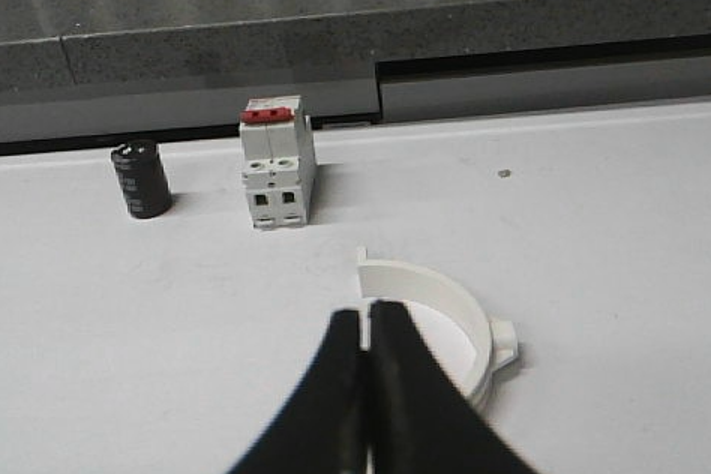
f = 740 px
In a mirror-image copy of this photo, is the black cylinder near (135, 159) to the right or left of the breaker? right
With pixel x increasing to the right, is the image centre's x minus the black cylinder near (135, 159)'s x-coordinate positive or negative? positive
